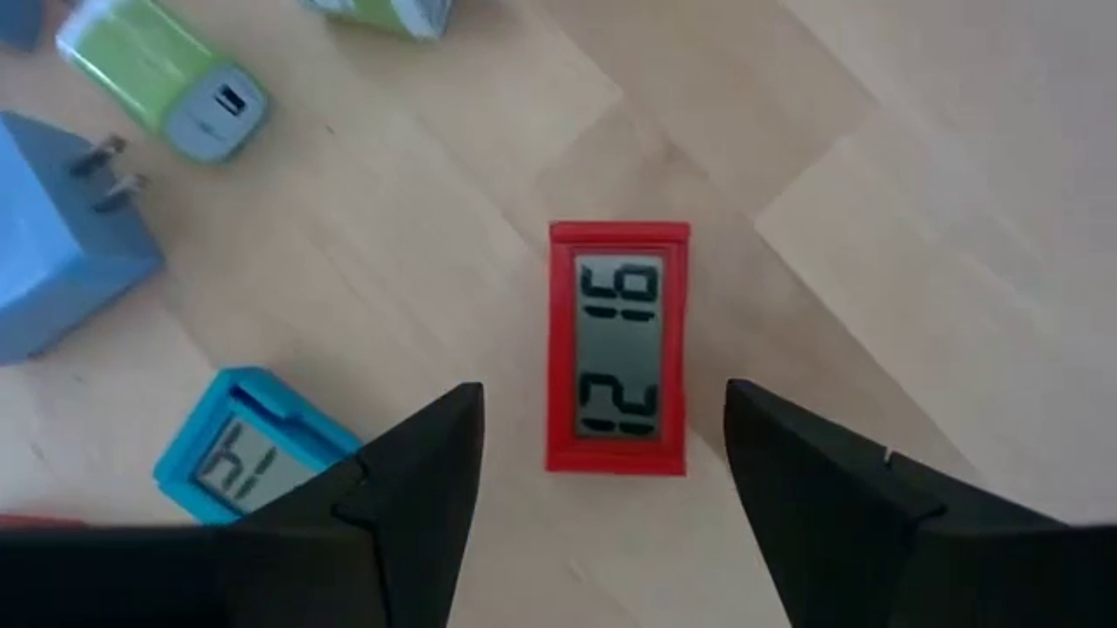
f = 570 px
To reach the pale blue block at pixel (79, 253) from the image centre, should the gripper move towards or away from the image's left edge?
towards
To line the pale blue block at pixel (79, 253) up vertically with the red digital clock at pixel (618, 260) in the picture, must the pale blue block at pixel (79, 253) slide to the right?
yes
